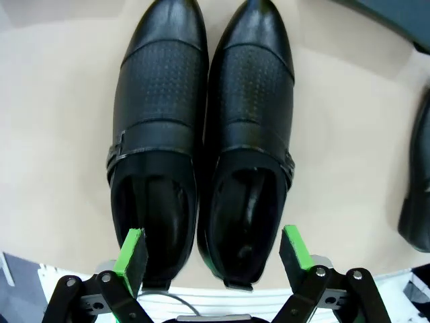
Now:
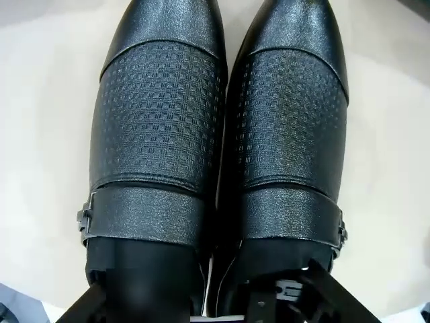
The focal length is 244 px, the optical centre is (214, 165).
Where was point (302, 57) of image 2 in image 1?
[258, 50]
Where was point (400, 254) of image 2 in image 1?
[362, 214]
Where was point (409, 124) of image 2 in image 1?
[353, 100]
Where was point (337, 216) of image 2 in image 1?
[283, 146]
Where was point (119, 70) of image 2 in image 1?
[139, 58]
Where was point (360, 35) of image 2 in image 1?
[308, 35]
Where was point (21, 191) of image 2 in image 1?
[42, 157]
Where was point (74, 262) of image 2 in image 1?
[84, 219]
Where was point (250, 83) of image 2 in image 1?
[223, 66]
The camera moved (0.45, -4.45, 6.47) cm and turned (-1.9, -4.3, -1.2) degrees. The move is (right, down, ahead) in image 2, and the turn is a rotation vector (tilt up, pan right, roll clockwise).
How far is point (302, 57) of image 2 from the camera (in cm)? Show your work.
In image 1: (258, 50)
Lens distortion: too large to triangulate
Depth by eye ~ 11.9 cm
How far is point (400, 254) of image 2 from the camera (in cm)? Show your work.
In image 1: (362, 214)
Lens distortion: too large to triangulate
Depth by eye ~ 22.1 cm
